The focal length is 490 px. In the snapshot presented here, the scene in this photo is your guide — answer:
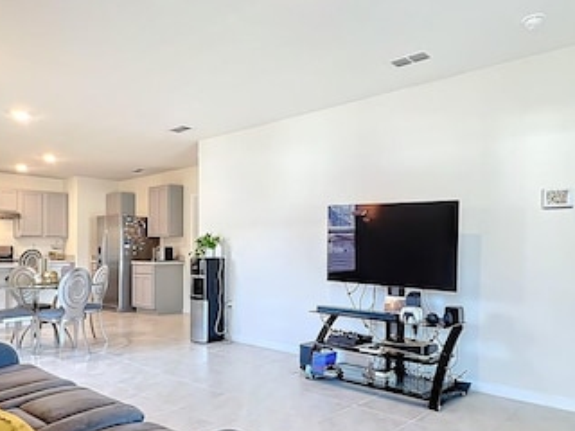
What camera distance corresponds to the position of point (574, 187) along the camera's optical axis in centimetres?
349

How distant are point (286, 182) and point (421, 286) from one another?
2.09m

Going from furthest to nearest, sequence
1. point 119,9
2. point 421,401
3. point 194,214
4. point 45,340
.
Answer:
point 194,214, point 45,340, point 421,401, point 119,9

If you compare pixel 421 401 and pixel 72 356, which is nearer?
pixel 421 401

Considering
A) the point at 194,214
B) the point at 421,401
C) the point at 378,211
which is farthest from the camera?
the point at 194,214

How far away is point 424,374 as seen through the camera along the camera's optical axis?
4030 millimetres

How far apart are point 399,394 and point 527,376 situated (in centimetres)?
95

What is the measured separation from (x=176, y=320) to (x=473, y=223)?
5.34 meters

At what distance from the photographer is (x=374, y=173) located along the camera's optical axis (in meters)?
4.64

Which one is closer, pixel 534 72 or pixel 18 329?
pixel 534 72

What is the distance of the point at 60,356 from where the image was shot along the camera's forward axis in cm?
517

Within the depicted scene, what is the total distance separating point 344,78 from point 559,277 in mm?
2271

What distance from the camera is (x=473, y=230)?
395cm

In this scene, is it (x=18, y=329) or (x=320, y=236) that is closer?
(x=320, y=236)

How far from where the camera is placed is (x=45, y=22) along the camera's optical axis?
3164mm

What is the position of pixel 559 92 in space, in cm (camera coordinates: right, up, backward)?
(195, 86, -361)

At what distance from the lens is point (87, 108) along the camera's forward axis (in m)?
5.02

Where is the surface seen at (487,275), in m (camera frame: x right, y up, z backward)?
(1.57, -0.49, -3.85)

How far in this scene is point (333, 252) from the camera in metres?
4.59

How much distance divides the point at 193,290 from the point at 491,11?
430 cm

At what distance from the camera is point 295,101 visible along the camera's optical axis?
4846mm

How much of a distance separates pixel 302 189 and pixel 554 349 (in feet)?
9.10

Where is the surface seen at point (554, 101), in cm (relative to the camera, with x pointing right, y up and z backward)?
(192, 80, -363)
